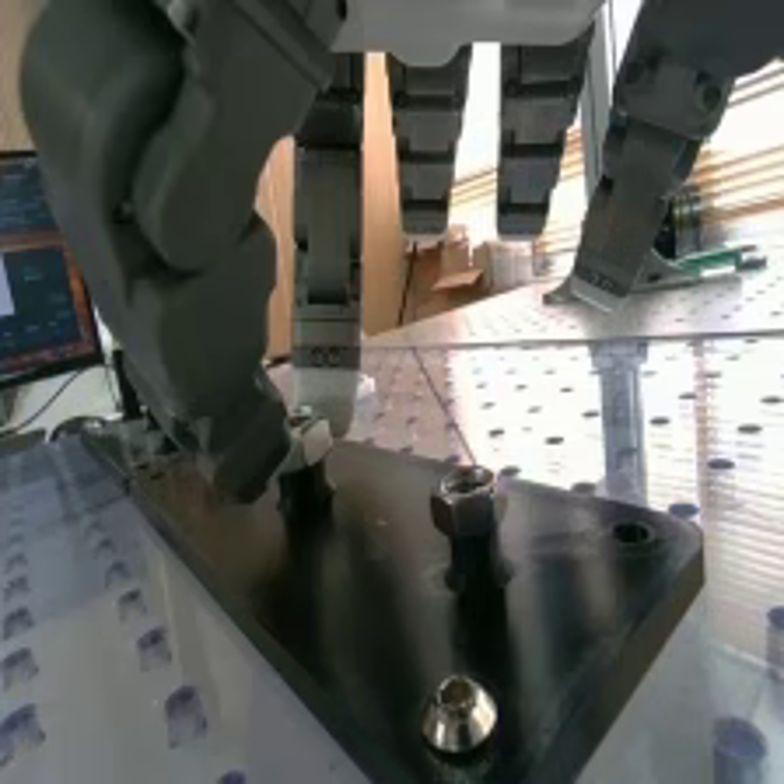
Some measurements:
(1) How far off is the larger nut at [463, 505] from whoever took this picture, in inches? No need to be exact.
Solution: approx. 3 in
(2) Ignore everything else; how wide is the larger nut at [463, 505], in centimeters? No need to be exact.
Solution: approx. 1 cm
